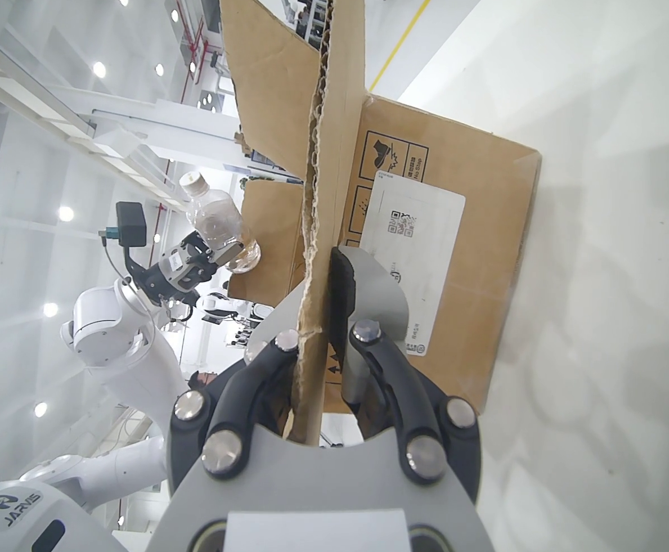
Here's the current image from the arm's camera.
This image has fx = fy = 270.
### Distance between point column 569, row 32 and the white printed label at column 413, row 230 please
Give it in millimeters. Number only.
207

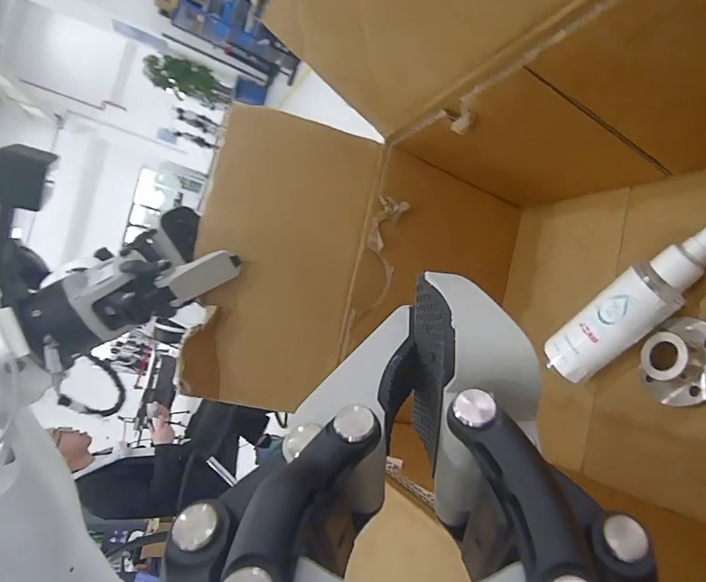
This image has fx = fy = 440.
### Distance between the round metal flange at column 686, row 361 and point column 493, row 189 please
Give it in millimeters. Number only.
218

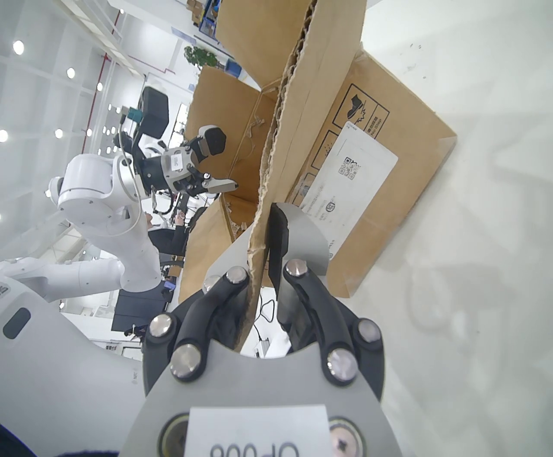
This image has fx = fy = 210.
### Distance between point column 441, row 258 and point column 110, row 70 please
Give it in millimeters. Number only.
9279

